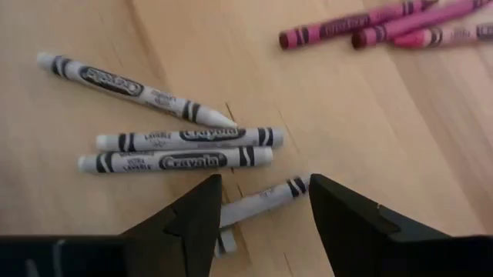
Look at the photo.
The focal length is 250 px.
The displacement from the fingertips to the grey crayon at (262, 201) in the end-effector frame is 0.3 cm left, 0.8 cm down and 0.2 cm back.
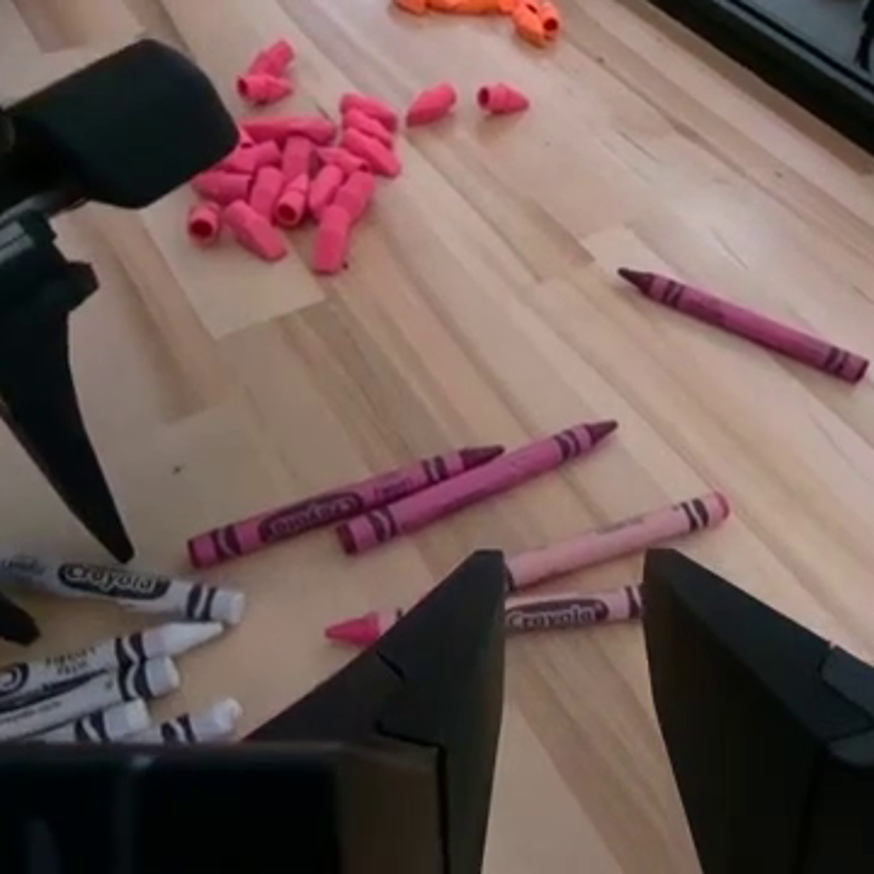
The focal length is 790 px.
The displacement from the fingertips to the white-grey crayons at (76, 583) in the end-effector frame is 12.2 cm left, 4.9 cm down and 7.9 cm forward.
